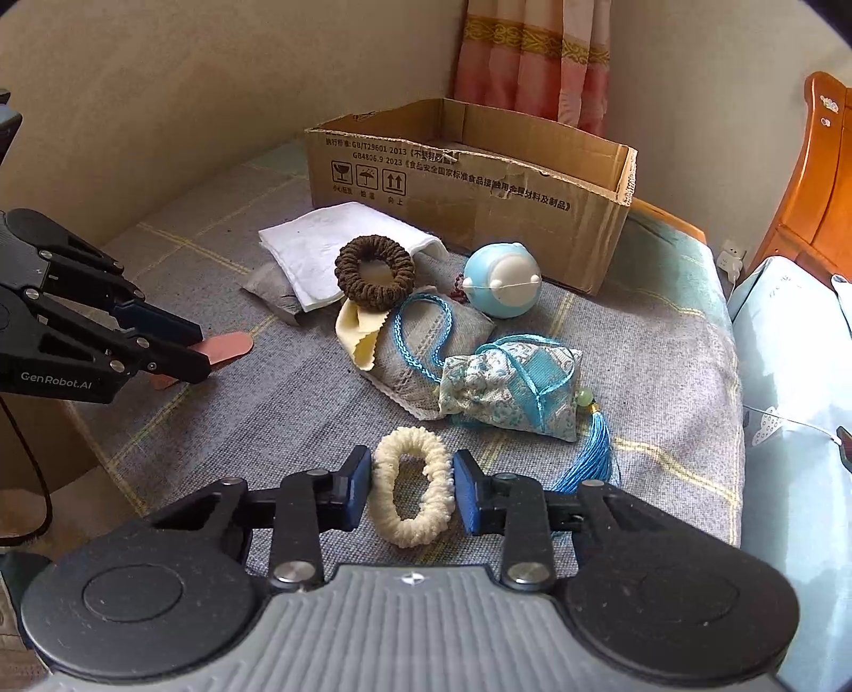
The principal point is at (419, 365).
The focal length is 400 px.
**Question:** x, y, z in centimetres of the round blue toy relative to the camera (x right, y down, z forward)?
**Answer:** (4.9, -4.5, 21.2)

**Question:** Tell me the coordinates of the cream scrunchie in the camera's frame of reference, where the axes are x right, y down, z forward, in centimetres.
**Answer:** (0.3, 2.9, 14.4)

